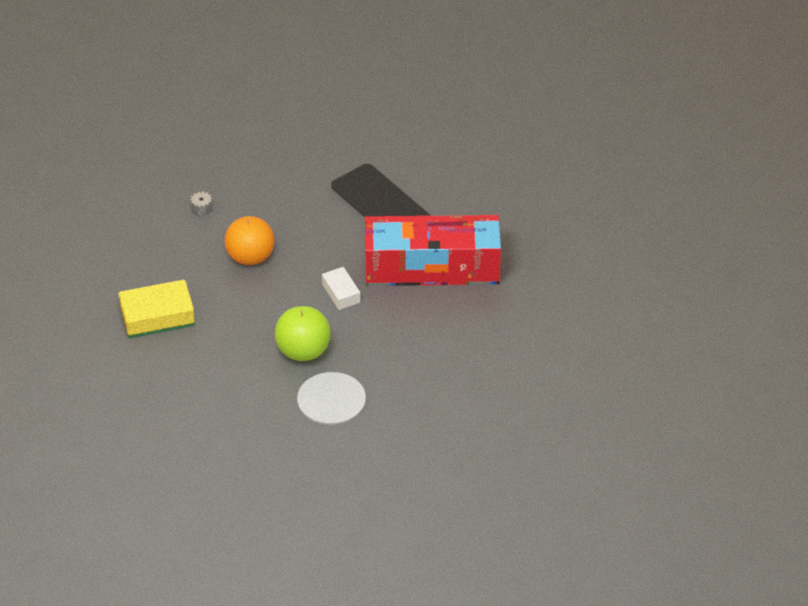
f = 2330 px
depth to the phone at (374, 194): 354 cm
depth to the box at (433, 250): 336 cm
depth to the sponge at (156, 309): 333 cm
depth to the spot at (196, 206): 350 cm
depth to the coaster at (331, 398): 325 cm
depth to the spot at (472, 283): 341 cm
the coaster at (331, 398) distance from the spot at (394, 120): 60 cm
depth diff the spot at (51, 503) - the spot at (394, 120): -54 cm
